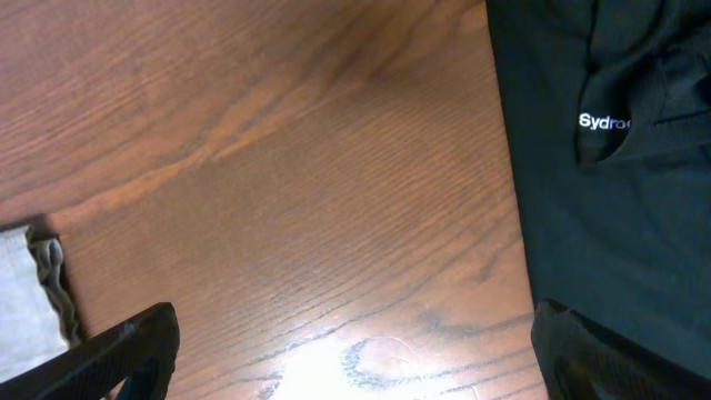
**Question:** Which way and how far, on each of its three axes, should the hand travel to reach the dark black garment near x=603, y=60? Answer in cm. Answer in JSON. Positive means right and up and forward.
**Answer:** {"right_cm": 18.1, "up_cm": 5.5, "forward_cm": 20.6}

